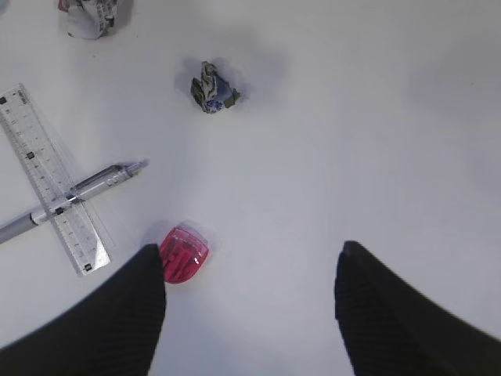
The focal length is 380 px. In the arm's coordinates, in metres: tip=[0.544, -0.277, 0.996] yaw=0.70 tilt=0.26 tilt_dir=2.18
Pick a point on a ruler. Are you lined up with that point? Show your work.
Ruler: pixel (49, 178)
Where the gripper would land: (237, 163)
Error right in the image ≈ -0.150 m
Error up in the image ≈ -0.011 m
Image right, in the arm's axes = (cos(yaw), sin(yaw)) = (cos(0.70), sin(0.70)) = (0.765, 0.644)
Image up, in the arm's axes = (-sin(yaw), cos(yaw)) = (-0.644, 0.765)
Move = error right × image right + error up × image up = -0.150 × (0.765, 0.644) + (-0.011) × (-0.644, 0.765) = (-0.108, -0.105) m
Target = tip + move = (0.544, -0.277) + (-0.108, -0.105) = (0.436, -0.382) m
Length of the move = √((-0.108)² + (-0.105)²) = 0.151 m
Lined up (within 0.02 m)? 0.151 ≥ 0.02, so no
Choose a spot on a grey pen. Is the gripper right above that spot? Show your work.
Grey pen: pixel (119, 172)
Where the gripper would land: (237, 163)
Error right in the image ≈ -0.094 m
Error up in the image ≈ -0.006 m
Image right, in the arm's axes = (cos(yaw), sin(yaw)) = (cos(0.70), sin(0.70)) = (0.765, 0.644)
Image up, in the arm's axes = (-sin(yaw), cos(yaw)) = (-0.644, 0.765)
Move = error right × image right + error up × image up = -0.094 × (0.765, 0.644) + (-0.006) × (-0.644, 0.765) = (-0.068, -0.065) m
Target = tip + move = (0.544, -0.277) + (-0.068, -0.065) = (0.476, -0.342) m
Length of the move = √((-0.068)² + (-0.065)²) = 0.094 m
Lined up (within 0.02 m)? 0.094 ≥ 0.02, so no
